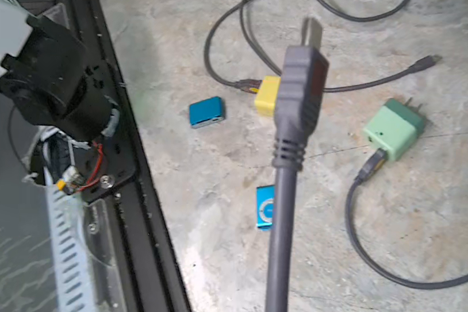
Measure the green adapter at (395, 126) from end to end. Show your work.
True span ≈ 5.0 cm
Edges: (378, 147), (411, 108)
Span in the image = √((411 − 378)² + (147 − 108)²) = 51 px
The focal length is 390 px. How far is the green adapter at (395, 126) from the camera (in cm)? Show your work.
Distance = focal length × true span / span in the image = 390 × 5.0 / 51 = 38.2 cm
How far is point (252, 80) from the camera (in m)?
0.478
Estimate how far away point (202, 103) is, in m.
0.471
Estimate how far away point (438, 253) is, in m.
0.337
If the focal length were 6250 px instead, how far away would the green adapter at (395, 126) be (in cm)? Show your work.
Distance = focal length × true span / span in the image = 6250 × 5.0 / 51 = 612.7 cm
